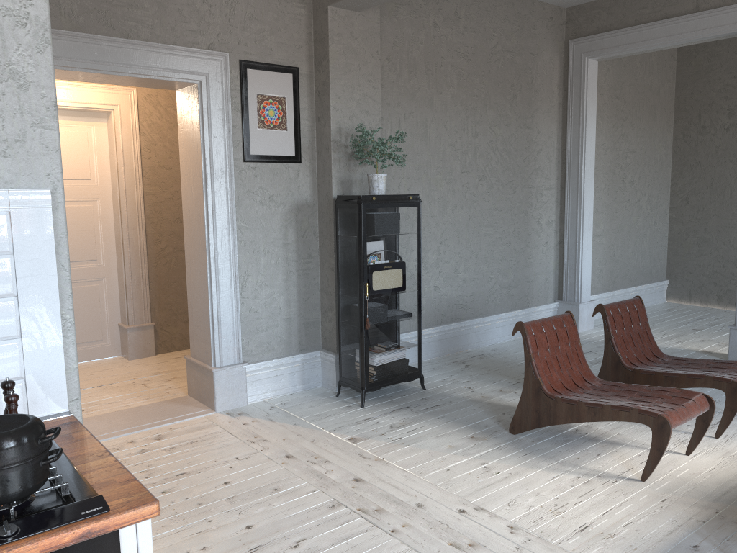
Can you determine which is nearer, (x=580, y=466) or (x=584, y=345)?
(x=580, y=466)

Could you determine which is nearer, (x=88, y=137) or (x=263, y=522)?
(x=263, y=522)

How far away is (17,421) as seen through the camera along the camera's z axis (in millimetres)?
1325

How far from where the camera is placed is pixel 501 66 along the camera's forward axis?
593cm

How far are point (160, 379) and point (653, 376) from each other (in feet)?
12.2

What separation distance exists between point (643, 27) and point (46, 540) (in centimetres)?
614

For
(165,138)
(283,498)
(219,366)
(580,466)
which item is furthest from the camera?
(165,138)

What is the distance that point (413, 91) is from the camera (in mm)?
5272

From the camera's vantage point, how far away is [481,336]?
6098 mm

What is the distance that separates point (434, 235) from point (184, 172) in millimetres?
2179

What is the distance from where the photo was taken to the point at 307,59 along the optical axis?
4.60 m

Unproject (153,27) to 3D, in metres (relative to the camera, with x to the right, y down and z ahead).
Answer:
(-1.48, -1.52, 3.89)

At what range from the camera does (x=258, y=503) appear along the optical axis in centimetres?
309

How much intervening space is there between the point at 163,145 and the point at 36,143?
418cm

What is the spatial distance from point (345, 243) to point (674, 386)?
234 cm

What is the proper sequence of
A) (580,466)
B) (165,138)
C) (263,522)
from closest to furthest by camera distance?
(263,522), (580,466), (165,138)

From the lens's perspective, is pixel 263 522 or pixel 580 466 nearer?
pixel 263 522

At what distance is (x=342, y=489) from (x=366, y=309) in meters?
1.44

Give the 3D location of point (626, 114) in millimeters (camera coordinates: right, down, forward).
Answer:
(2669, -1879, 7381)

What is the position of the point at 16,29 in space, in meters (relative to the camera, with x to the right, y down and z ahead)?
(-1.05, -0.68, 1.76)

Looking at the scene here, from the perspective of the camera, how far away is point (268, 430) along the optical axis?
158 inches

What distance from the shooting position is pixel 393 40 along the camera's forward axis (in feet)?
16.7

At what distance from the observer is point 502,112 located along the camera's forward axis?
600 centimetres
